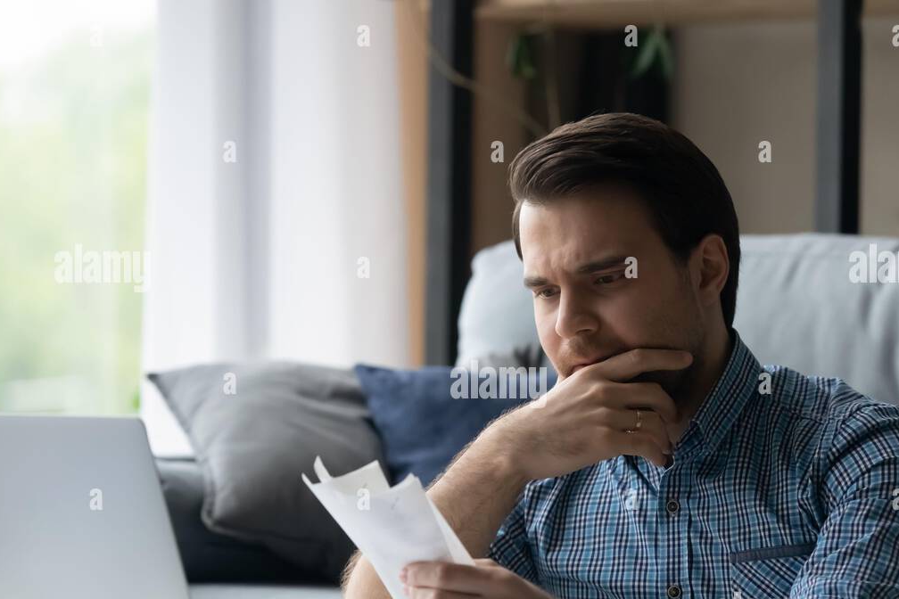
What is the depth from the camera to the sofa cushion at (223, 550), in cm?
215.8
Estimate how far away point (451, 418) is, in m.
2.236
